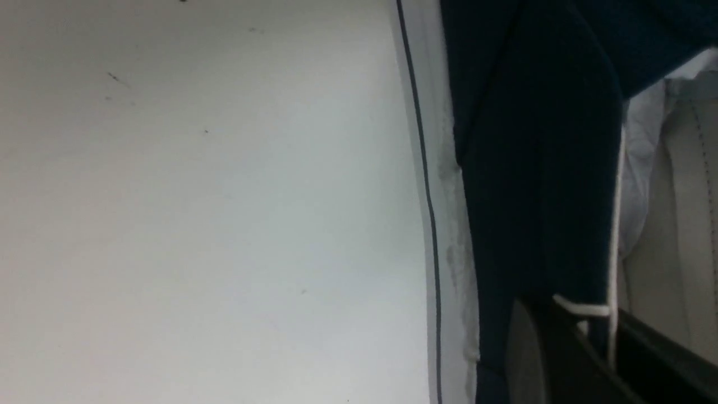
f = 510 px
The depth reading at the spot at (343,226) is 36 centimetres.
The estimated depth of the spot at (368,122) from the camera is 36 centimetres.
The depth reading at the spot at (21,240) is 31 centimetres.
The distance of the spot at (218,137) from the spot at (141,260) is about 9 centimetres.
